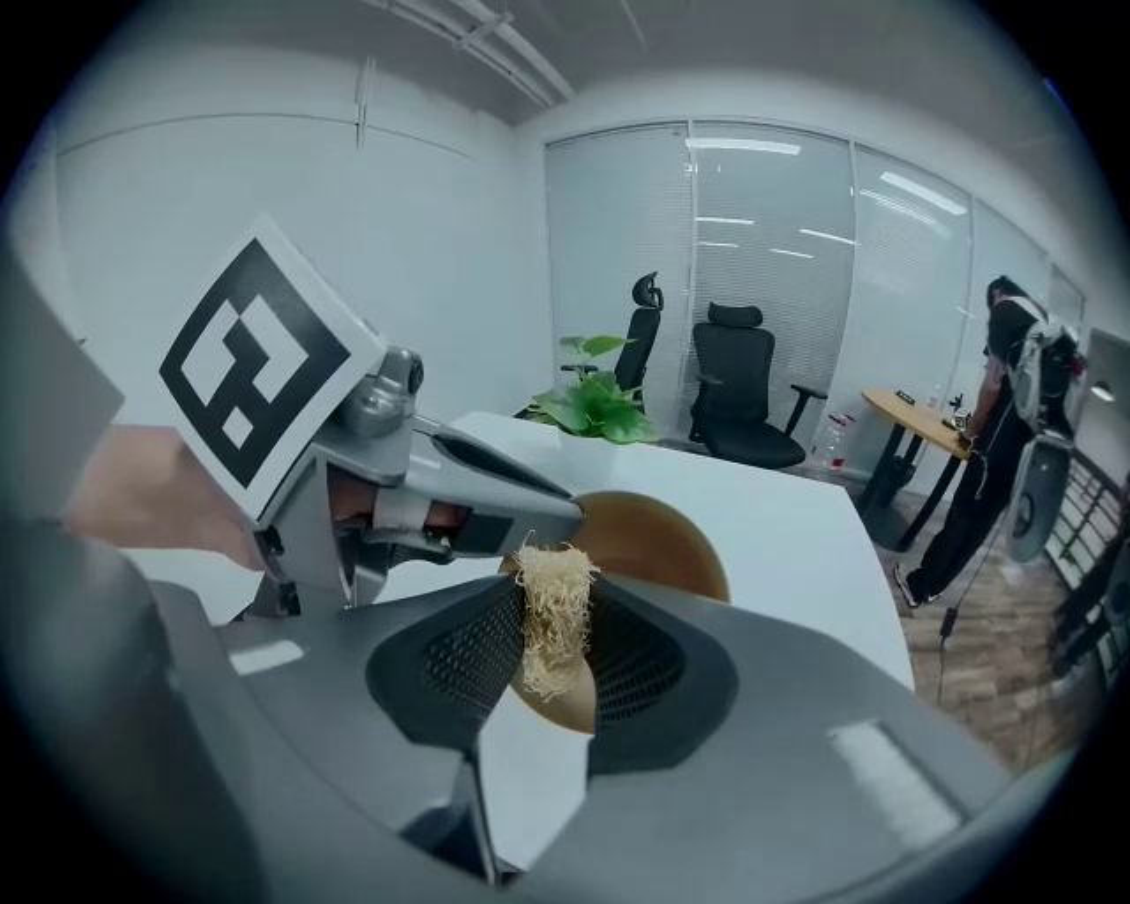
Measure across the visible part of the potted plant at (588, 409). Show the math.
Physical size: about 23.0 cm
Opposite edges: (565, 337), (608, 468)
Size in pixels = sqrt((608 - 565)^2 + (468 - 337)^2) = 138 px
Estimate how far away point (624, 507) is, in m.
0.147
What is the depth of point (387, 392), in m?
0.090
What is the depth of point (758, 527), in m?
0.323
